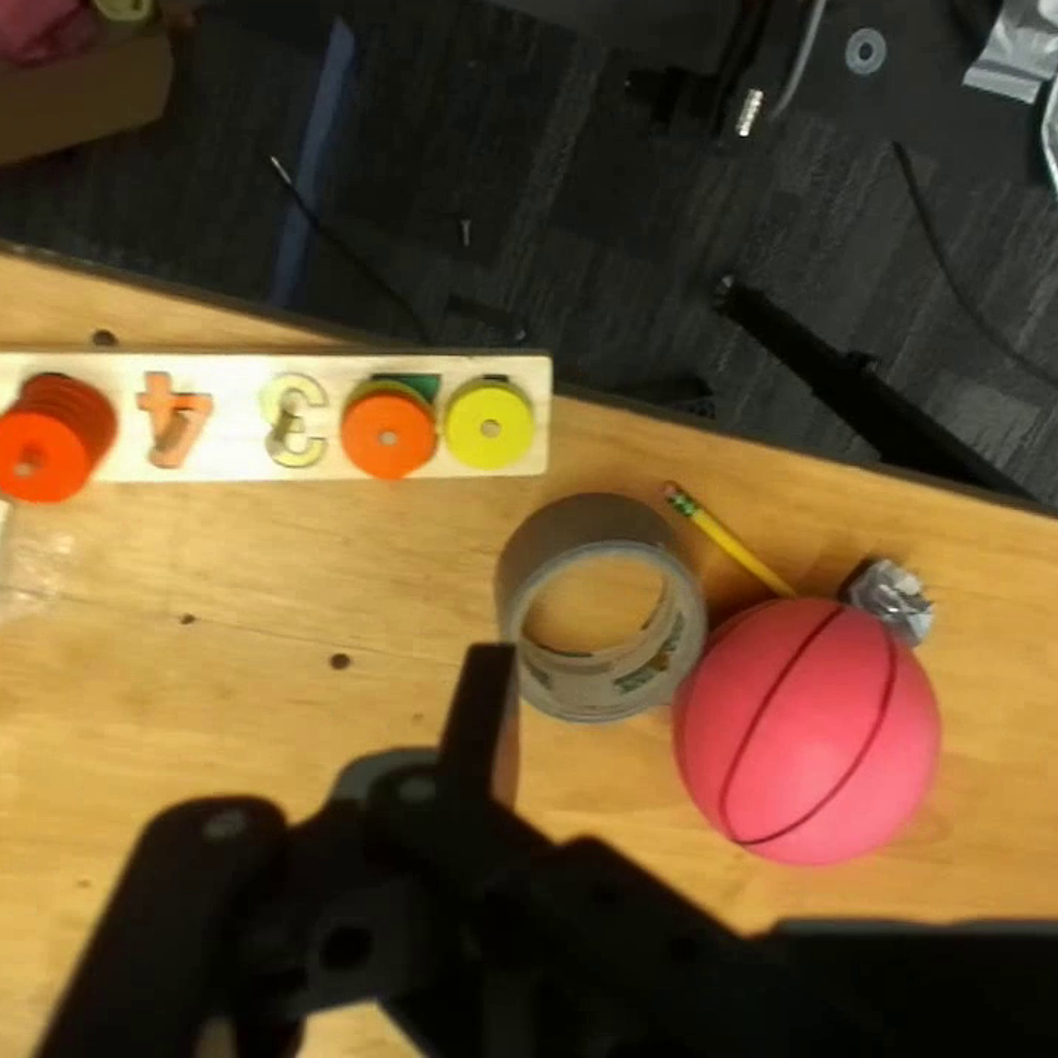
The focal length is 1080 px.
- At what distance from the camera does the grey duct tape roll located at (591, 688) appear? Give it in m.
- 0.50 m
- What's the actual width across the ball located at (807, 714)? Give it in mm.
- 111 mm
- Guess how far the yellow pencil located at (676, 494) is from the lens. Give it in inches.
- 19 in
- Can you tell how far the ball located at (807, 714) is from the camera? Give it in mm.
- 445 mm
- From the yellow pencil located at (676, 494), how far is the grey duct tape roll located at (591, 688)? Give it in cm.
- 10 cm
